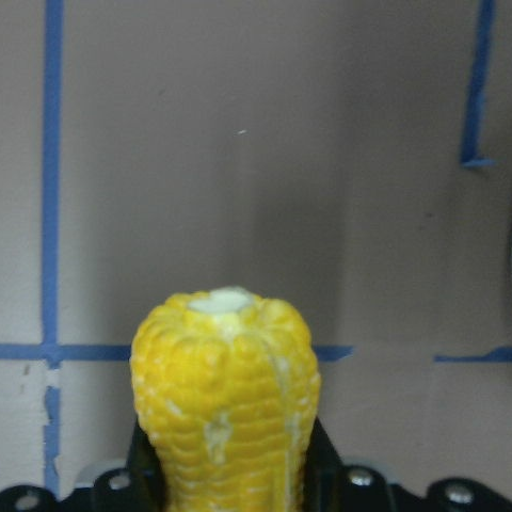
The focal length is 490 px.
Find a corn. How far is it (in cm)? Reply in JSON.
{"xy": [223, 363], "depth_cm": 12.0}
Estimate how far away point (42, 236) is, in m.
0.306
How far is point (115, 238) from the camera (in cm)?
31.1
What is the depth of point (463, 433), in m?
0.321
